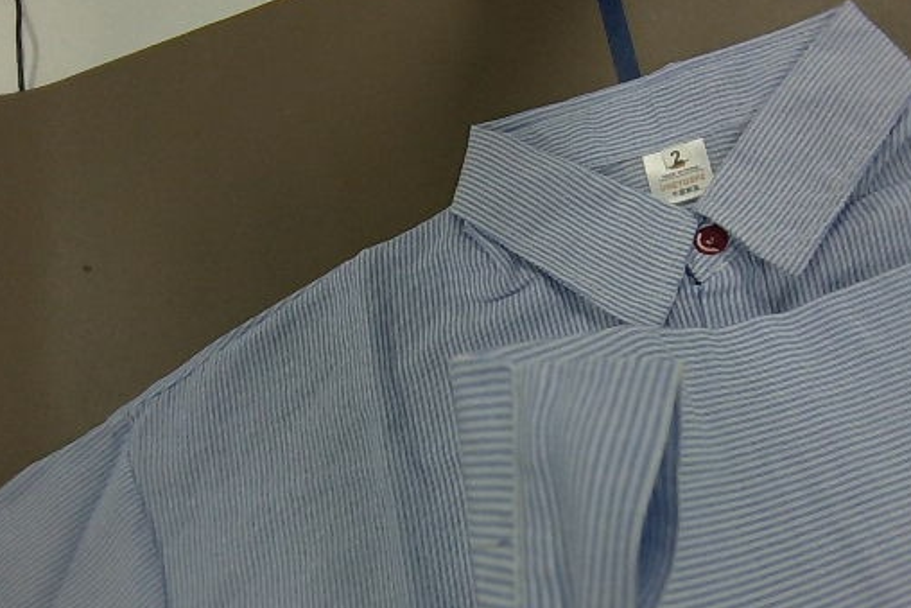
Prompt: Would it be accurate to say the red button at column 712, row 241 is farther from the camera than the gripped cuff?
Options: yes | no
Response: yes

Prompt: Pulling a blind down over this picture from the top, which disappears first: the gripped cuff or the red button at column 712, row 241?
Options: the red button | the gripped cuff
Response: the red button

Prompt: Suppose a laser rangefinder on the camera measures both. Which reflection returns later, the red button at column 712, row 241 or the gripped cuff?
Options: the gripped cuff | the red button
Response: the red button

